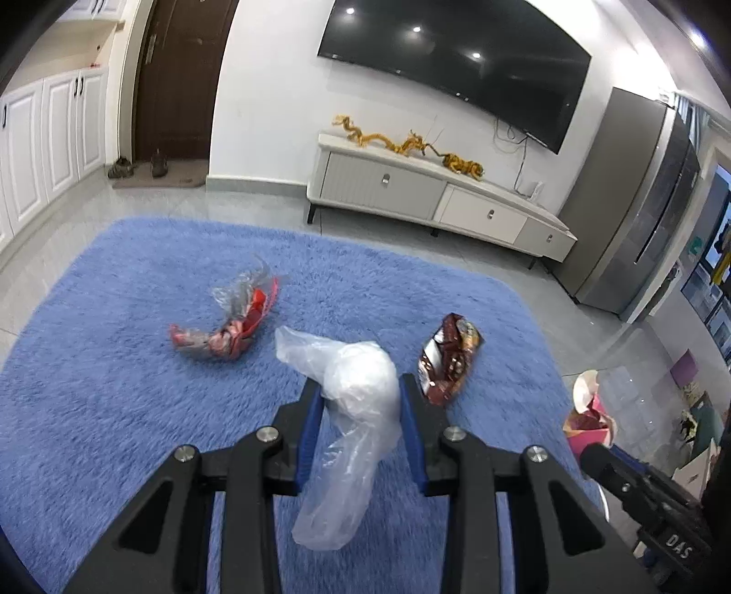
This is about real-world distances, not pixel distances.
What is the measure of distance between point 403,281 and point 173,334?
9.11 inches

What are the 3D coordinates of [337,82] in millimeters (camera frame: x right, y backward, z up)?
(-120, -1044, 1101)

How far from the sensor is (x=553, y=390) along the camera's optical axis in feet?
0.79

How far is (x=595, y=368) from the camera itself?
1.12 meters

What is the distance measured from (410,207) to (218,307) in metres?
1.26

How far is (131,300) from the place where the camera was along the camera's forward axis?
0.19 m

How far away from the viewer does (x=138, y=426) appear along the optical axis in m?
0.12

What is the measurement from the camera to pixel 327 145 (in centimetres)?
103.8

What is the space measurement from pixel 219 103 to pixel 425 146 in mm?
1108

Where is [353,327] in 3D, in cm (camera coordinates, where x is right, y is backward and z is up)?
(-0.7, -23.8, -1.7)

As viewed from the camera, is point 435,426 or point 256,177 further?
point 256,177

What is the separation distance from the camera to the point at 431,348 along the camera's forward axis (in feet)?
0.70

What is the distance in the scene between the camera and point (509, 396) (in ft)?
0.73

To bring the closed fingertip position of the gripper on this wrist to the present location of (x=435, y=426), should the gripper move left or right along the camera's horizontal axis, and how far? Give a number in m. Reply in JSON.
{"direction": "right", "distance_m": 0.024}

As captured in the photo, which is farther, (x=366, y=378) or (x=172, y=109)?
(x=172, y=109)

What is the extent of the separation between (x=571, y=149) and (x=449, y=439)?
226.1 cm

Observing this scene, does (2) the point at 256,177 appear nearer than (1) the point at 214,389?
No

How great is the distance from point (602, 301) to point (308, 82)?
2.45 m

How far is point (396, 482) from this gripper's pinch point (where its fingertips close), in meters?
0.08

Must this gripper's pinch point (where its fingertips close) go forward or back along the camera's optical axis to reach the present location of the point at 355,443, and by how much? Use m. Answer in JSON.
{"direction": "back", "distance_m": 0.026}

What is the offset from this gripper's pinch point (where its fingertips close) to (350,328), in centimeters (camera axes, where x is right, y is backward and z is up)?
(-0.9, -10.6, 1.7)

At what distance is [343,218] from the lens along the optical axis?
1433mm

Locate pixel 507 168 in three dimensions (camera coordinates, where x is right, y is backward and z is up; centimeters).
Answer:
(93.3, -145.8, 88.8)

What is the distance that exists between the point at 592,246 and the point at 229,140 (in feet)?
7.78

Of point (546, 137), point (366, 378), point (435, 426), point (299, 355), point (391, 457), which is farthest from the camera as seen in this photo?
point (546, 137)

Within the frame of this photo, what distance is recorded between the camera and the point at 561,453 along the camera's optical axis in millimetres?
185

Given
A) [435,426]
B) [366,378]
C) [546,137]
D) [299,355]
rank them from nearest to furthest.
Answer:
[435,426] → [366,378] → [299,355] → [546,137]
